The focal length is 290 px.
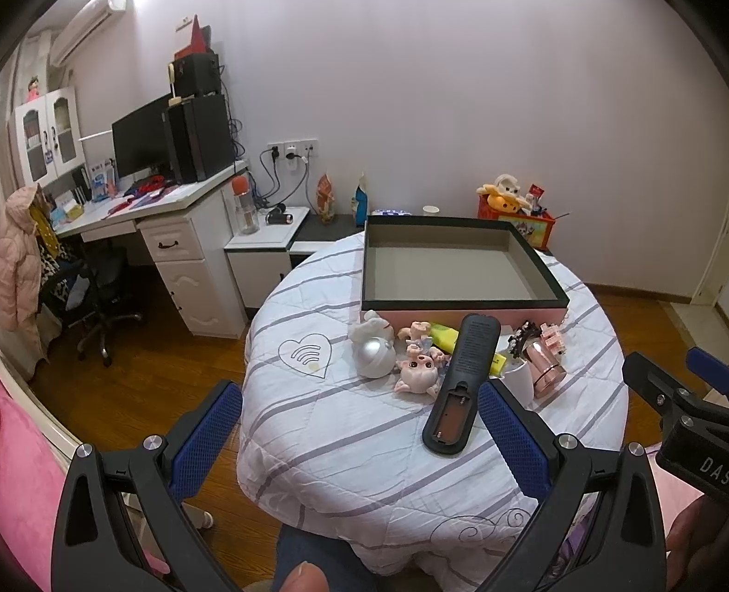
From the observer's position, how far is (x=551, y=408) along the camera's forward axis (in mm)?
255

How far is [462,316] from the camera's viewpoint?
1.084 ft

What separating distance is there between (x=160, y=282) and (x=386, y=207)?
1.660 meters

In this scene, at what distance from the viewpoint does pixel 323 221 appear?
132.1 cm

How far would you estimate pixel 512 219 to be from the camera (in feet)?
3.531

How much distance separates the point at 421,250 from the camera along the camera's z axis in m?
0.505

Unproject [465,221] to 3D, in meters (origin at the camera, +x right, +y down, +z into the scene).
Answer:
(0.190, -0.140, 0.498)

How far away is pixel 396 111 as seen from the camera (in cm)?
106.5

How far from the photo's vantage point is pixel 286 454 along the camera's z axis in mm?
244

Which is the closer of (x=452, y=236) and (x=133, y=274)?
(x=452, y=236)

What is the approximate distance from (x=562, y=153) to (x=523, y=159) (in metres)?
0.243

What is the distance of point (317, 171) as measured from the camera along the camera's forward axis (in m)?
1.275

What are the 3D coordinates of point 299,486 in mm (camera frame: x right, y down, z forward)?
(-63, 188, 230)

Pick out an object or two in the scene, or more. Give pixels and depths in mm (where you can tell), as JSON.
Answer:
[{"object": "office chair", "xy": [94, 291]}, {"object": "round table", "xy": [346, 439], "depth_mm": 250}, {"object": "shallow pink box", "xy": [462, 315]}, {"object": "silver ball toy", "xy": [372, 358], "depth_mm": 290}, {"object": "rose-gold tumbler", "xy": [545, 370], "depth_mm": 262}, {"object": "white desk", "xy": [180, 213], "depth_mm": 863}]

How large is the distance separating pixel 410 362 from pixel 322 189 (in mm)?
1104

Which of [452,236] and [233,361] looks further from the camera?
[233,361]

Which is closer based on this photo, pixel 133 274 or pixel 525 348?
pixel 525 348

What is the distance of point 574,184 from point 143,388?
245.2 centimetres
